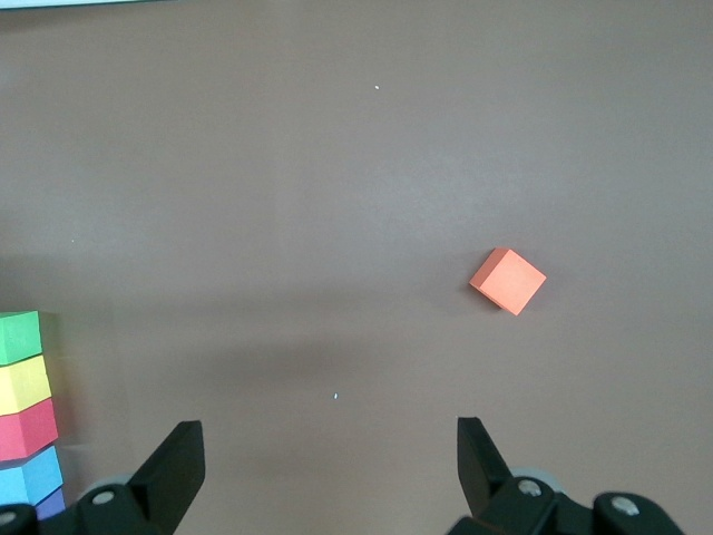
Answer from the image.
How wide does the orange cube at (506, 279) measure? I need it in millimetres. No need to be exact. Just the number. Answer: 71
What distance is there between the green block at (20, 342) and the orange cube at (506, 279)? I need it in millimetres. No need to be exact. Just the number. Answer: 648
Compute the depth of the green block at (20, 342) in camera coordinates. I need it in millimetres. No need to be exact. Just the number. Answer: 579
